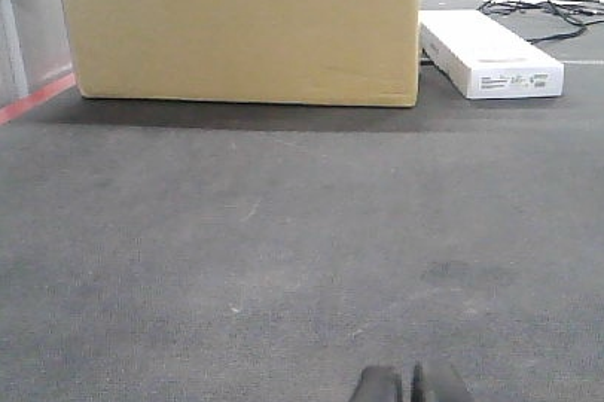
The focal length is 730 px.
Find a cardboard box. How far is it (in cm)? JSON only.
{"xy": [241, 8], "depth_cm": 93.9}
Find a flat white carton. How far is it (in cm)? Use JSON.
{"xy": [490, 52], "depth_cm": 112.5}
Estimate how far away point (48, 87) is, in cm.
113.5
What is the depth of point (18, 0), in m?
1.072
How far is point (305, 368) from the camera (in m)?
0.429
